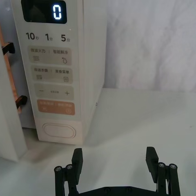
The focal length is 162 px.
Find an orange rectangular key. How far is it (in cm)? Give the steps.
Pixel: (56, 107)
Endpoints: (37, 105), (74, 109)
Size in the image = √((74 - 37)² + (109 - 105)²) = 37 px
Physical size ≈ 5.8 cm
Depth = focal length × physical size / size in the image = 162 × 5.8 / 37 = 25.4 cm
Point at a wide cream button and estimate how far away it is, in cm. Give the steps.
Pixel: (58, 132)
Endpoints: (43, 128), (75, 132)
Size in the image = √((75 - 43)² + (132 - 128)²) = 32 px
Physical size ≈ 5.5 cm
Depth = focal length × physical size / size in the image = 162 × 5.5 / 32 = 27.8 cm
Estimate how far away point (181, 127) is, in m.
0.36
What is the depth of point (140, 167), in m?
0.26
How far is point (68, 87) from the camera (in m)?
0.23
